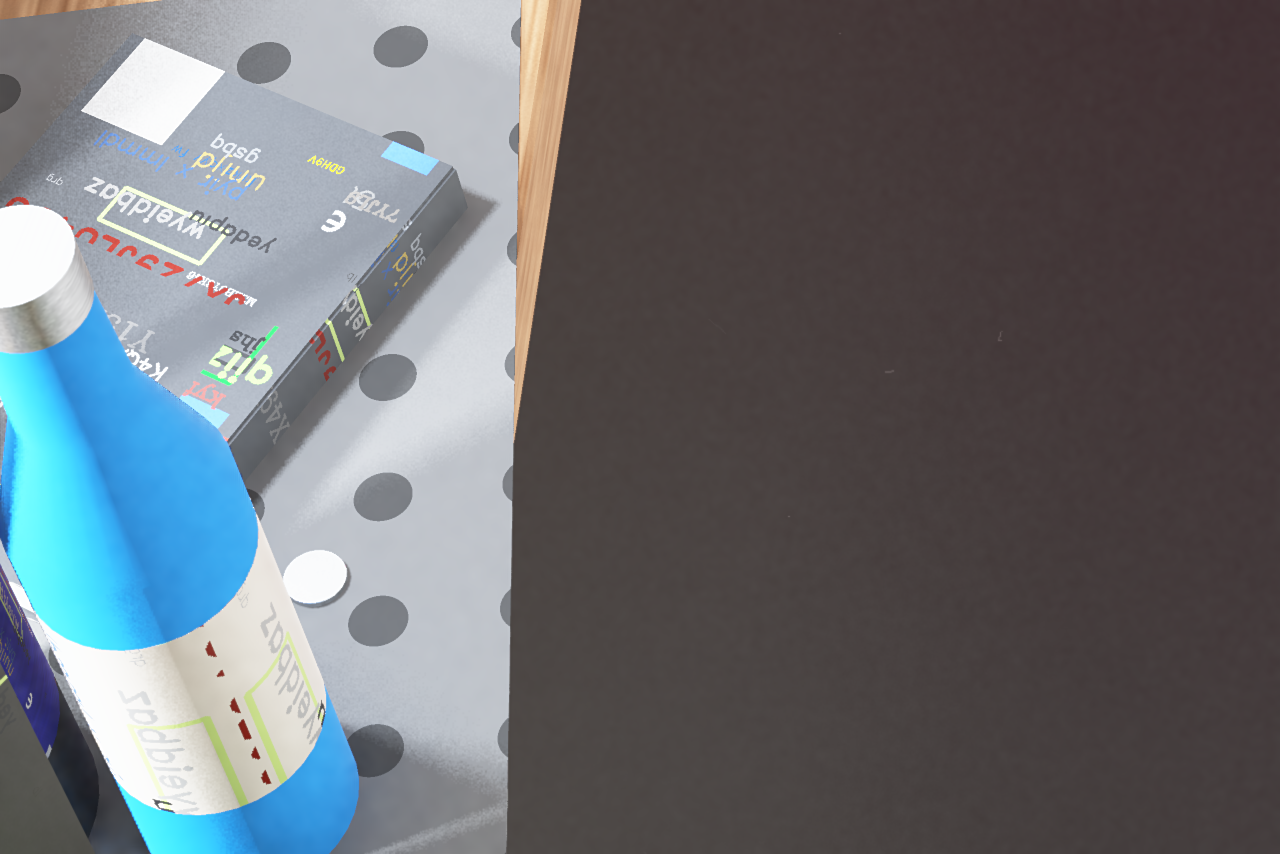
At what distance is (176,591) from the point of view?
42.74 inches

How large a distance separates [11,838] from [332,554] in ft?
0.737

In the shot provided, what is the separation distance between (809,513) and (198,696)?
1.266 metres

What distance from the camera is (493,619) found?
1229mm

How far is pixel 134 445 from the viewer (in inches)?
41.87

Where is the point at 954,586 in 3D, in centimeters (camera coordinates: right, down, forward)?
(16.2, 8.2, 232.4)

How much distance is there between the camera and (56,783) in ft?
3.431

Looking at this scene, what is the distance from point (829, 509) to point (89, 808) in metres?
1.188

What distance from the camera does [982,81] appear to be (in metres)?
2.529

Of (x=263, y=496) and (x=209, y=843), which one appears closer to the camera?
(x=209, y=843)

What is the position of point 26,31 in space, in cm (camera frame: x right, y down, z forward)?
(-19.0, -12.2, 139.5)

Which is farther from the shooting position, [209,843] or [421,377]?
[421,377]

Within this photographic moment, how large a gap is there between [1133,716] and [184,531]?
4.060ft

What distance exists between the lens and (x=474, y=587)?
123.6cm

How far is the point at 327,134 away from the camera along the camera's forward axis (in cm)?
132.2

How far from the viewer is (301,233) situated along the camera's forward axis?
130.0cm

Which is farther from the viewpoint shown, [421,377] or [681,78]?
[681,78]
